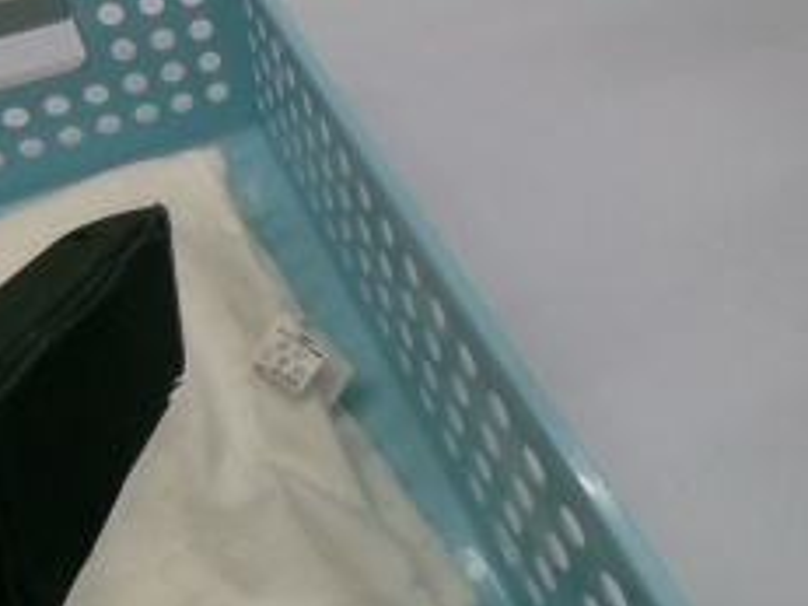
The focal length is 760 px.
The small label has a depth from the camera of 22.7 centimeters.
Edge to edge, the small label spans 1.9 centimeters.
